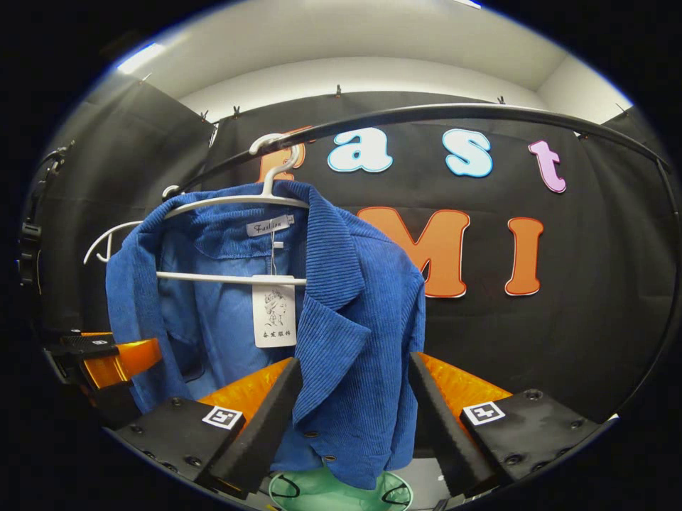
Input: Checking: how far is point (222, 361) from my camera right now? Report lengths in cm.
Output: It's about 23.9 centimetres away.
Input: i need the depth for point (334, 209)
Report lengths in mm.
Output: Around 253 millimetres.
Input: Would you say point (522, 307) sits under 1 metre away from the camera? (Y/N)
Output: Y
